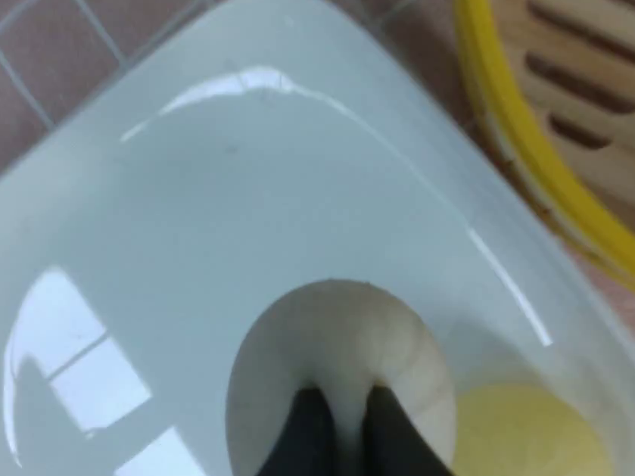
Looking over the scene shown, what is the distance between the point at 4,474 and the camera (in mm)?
269

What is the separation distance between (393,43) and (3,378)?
0.197 meters

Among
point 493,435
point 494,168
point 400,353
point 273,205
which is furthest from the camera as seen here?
point 273,205

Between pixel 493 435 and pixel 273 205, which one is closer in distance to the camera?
pixel 493 435

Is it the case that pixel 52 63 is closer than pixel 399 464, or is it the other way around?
pixel 399 464

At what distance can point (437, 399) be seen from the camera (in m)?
0.141

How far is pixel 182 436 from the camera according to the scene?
25.4 centimetres

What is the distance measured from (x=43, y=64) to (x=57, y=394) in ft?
0.430

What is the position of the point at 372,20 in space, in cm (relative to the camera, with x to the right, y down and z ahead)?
(2.0, -7.7, 24.9)

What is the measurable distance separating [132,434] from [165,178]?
98 millimetres

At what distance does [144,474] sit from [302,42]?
6.63 inches

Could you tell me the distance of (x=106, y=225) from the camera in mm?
263

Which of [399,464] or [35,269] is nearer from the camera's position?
[399,464]

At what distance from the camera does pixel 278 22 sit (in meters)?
0.236

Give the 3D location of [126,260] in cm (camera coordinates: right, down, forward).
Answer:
(-7.3, 0.9, 26.1)

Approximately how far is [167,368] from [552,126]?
6.24 inches

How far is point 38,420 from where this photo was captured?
26.7 centimetres

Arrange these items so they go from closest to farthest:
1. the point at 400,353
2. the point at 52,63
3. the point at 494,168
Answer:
the point at 400,353 → the point at 494,168 → the point at 52,63

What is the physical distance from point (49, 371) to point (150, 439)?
0.049 meters

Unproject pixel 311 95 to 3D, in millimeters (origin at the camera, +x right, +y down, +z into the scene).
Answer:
(-2, -50, 243)

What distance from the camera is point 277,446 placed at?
0.309 ft

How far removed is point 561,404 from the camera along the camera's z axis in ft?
0.673

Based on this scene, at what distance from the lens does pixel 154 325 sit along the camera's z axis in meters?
0.258
